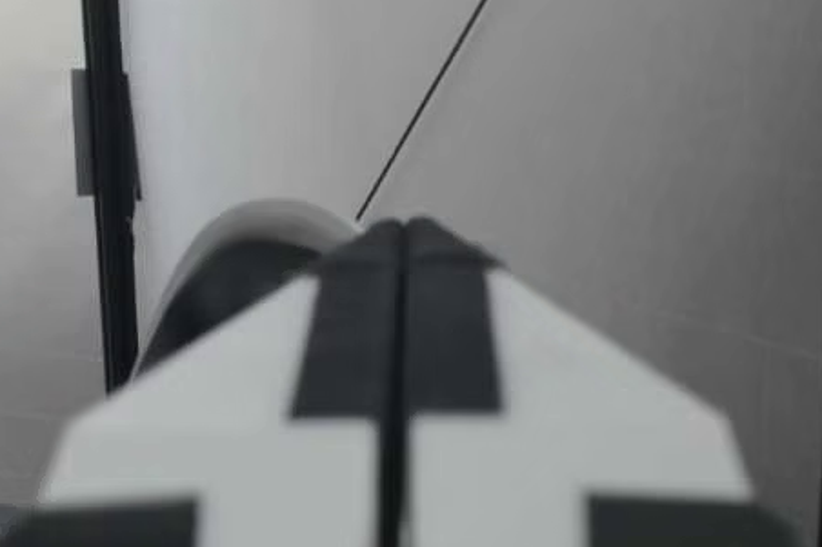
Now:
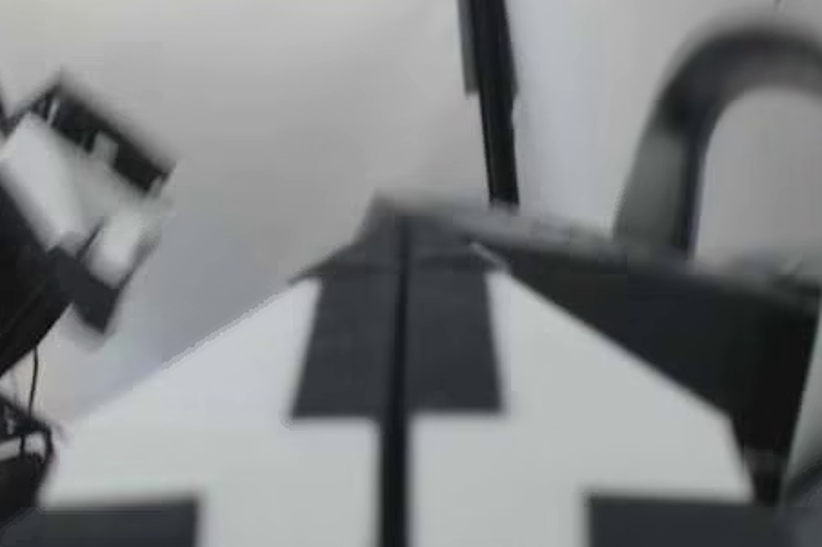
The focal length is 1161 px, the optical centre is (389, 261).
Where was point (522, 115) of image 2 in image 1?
[142, 225]
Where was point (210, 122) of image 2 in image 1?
out of view
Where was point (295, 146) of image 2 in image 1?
out of view
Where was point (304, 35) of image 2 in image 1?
out of view
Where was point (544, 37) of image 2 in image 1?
[167, 138]
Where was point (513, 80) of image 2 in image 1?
[134, 182]
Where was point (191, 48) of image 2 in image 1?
out of view
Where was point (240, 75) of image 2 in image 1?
out of view
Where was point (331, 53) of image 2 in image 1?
out of view
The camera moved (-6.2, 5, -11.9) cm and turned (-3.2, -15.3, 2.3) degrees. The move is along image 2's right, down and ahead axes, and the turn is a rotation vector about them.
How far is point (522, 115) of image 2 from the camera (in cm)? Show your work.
In image 1: (142, 225)
Lens distortion: small
With the camera's turn undone = (142, 225) rotated by (3.2, 15.3, -2.3) degrees = (453, 165)
Disparity in x = 453 − 522 = -69 px
Pixels from centre = 453 − 389 = 64 px
Depth = (focal length × move right − pixels from centre × move ahead) / disparity = (1161 × (-6.2) − 64 × (-11.9)) / (-69) = (-7198.2 − (-761.6)) / (-69) = -6436.6 / (-69) = 93.3 cm
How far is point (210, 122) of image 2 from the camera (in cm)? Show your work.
In image 1: out of view, so can't triangulate
Estimated depth ≈ 104.2 cm
